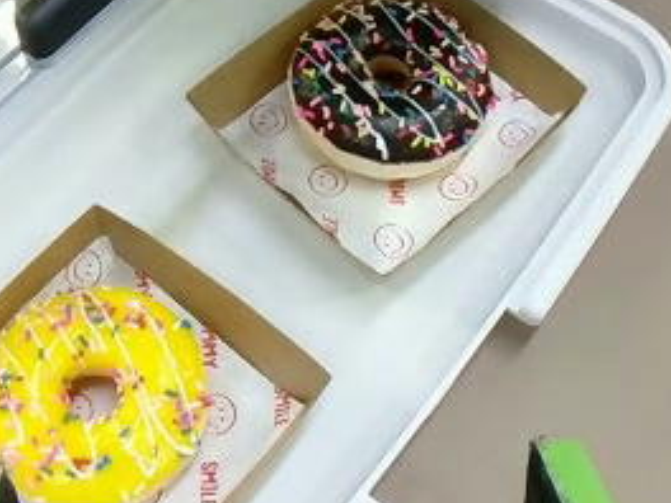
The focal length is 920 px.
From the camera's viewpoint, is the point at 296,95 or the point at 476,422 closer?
the point at 476,422

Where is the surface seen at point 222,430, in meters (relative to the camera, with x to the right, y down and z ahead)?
(-0.045, 0.073, 0.366)

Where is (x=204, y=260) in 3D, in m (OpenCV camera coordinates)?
(-0.058, 0.004, 0.410)

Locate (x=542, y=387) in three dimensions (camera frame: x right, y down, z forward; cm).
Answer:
(9.0, 5.9, 39.0)

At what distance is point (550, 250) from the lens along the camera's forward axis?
0.393 meters

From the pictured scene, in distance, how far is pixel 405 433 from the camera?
36.4 cm

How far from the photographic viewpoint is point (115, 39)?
47.1 cm

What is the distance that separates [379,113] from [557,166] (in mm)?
90

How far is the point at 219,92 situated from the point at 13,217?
115 millimetres

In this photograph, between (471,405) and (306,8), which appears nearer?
(471,405)

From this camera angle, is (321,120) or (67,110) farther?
(67,110)

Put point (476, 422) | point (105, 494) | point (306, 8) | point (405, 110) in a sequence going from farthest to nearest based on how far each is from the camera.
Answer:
1. point (306, 8)
2. point (405, 110)
3. point (476, 422)
4. point (105, 494)

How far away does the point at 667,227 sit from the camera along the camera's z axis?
42.7 cm

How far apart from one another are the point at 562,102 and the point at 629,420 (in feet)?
0.501

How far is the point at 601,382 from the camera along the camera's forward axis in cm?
39.1

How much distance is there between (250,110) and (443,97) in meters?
0.095

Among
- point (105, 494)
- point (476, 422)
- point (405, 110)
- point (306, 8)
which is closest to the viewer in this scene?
point (105, 494)

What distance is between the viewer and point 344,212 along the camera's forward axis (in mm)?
412

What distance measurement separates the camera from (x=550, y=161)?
0.427 m

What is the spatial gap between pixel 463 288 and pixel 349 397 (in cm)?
7.0

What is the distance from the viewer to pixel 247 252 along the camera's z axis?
1.350ft

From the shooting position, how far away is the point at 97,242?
387mm

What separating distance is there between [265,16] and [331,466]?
24.2cm
